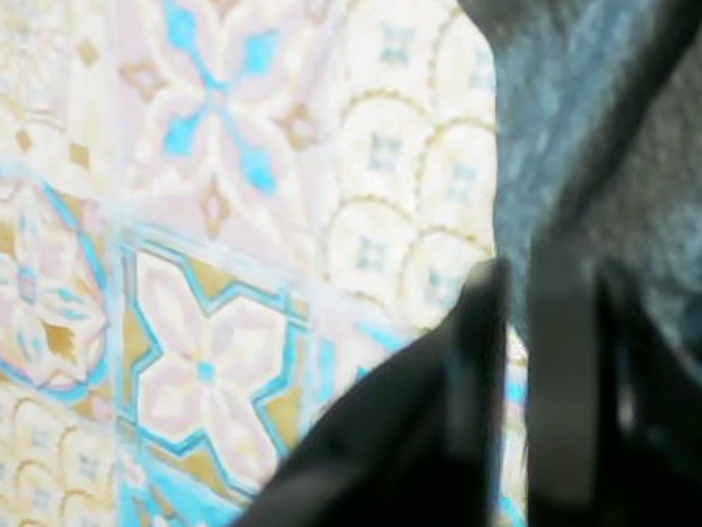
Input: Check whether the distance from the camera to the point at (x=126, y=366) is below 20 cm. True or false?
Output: False
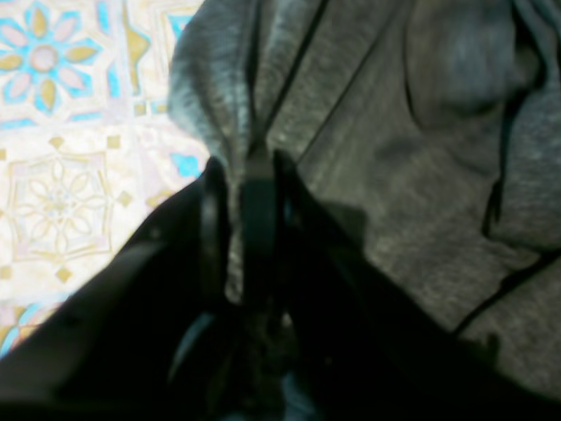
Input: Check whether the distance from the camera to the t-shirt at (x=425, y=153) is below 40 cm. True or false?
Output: True
